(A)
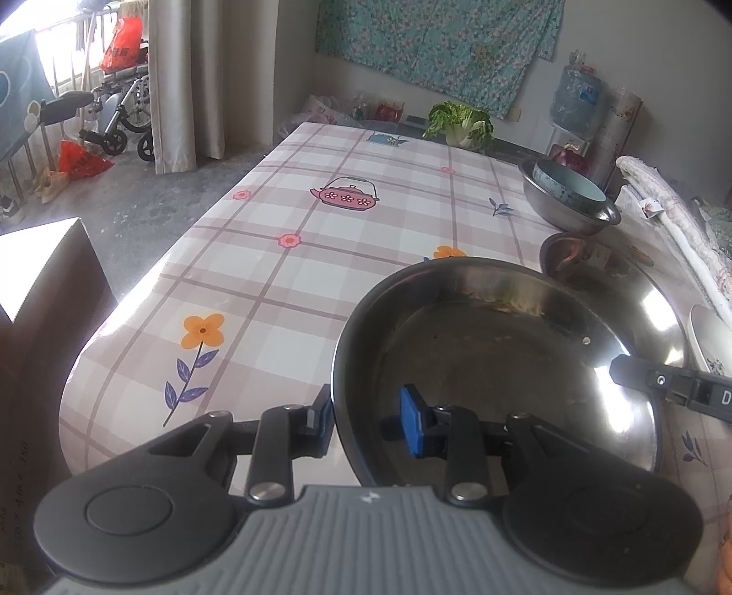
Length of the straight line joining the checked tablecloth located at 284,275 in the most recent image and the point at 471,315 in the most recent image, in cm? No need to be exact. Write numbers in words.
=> Fifteen centimetres.
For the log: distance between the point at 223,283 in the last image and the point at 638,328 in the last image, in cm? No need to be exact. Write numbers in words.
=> Forty-one centimetres.
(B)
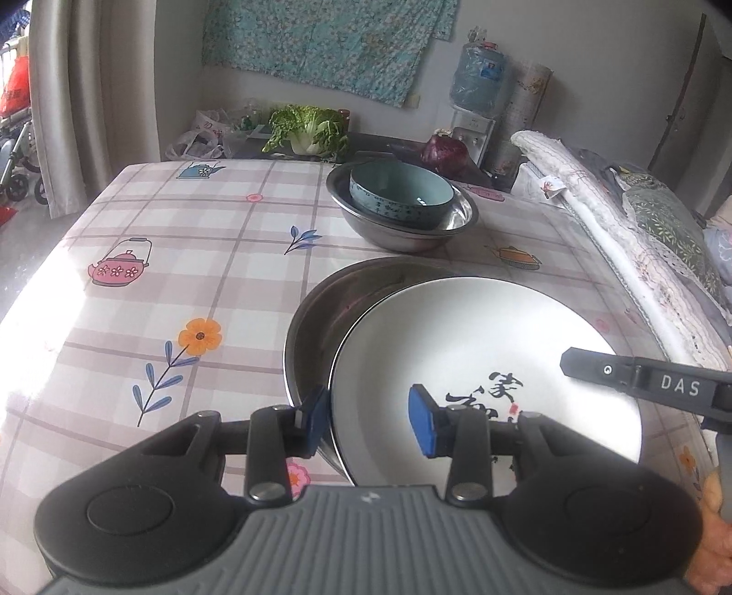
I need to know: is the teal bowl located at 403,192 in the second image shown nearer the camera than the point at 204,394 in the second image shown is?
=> No.
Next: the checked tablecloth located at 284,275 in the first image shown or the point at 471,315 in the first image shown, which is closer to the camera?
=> The point at 471,315 in the first image shown.
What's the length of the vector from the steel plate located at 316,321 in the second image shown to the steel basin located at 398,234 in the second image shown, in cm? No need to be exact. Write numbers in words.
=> Thirteen centimetres.
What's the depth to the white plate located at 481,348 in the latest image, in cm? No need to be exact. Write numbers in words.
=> Twenty centimetres.
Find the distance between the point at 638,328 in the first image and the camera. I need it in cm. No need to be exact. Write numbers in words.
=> Twenty-eight centimetres.
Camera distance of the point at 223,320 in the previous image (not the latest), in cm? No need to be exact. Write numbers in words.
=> Twenty-three centimetres.
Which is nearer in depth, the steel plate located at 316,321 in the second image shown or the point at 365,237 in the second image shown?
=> The steel plate located at 316,321 in the second image shown.
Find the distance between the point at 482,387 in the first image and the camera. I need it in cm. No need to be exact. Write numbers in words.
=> Eighteen centimetres.
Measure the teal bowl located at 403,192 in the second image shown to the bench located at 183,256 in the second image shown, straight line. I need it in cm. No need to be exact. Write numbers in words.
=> Twenty-five centimetres.
